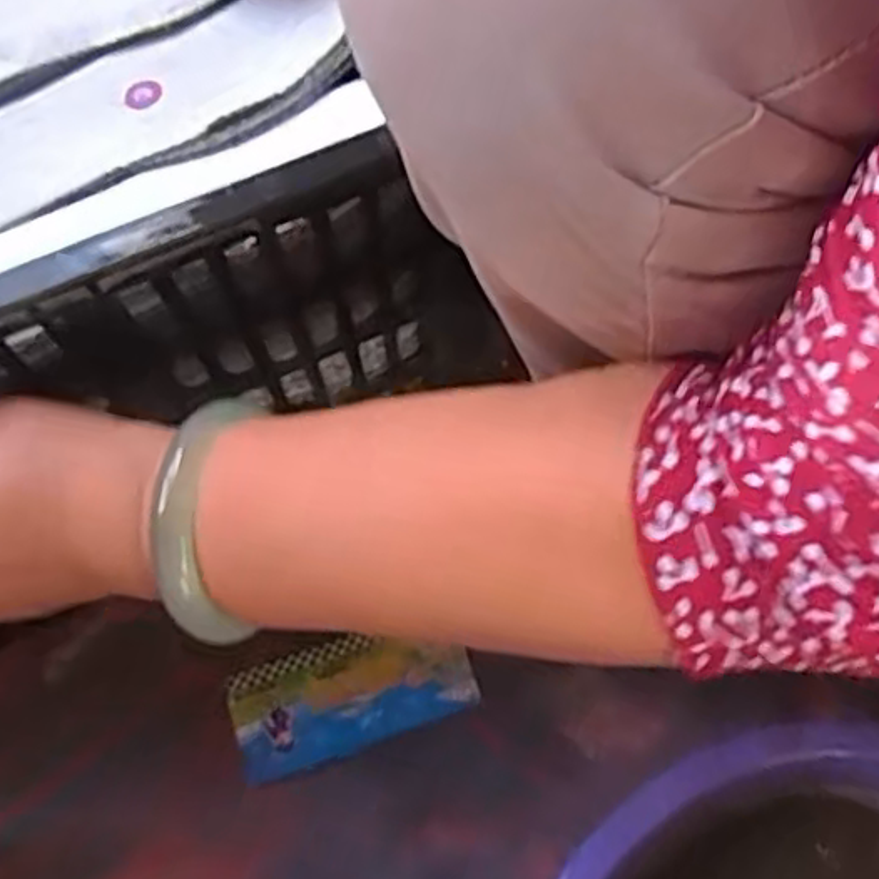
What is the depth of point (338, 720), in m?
0.51
